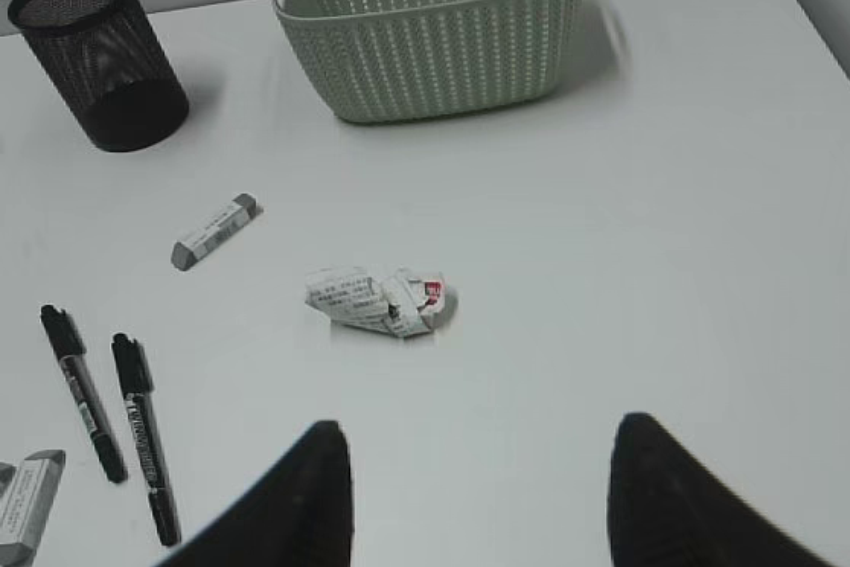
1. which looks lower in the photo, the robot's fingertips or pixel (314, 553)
Pixel (314, 553).
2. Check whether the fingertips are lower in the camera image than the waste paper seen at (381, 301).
Yes.
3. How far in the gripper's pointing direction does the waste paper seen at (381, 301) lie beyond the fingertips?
About 10.7 in.
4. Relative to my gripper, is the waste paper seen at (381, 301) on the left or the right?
Left.
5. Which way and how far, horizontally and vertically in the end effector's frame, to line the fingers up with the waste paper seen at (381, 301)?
2.0 in left and 3.3 in down.
